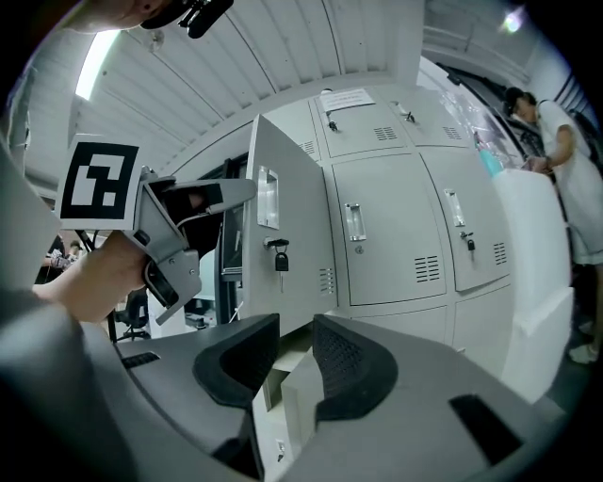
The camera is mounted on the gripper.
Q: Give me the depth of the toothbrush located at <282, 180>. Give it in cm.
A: not found
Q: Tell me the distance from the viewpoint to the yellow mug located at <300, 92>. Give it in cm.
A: can't see any yellow mug
